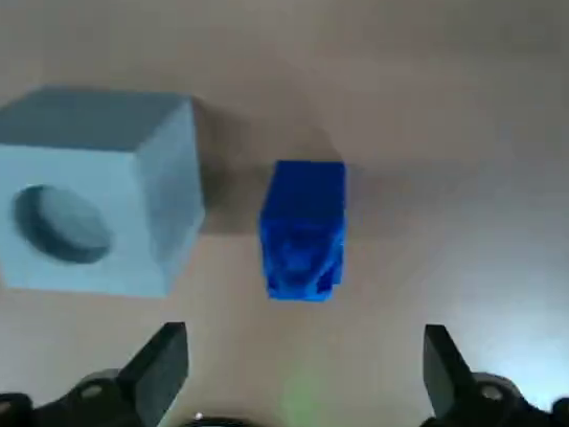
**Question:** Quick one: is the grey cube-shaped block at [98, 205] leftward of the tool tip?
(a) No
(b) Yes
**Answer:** (b) Yes

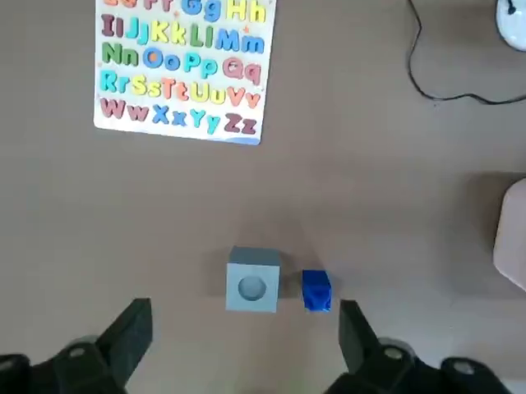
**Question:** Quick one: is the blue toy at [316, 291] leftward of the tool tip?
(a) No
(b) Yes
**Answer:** (a) No

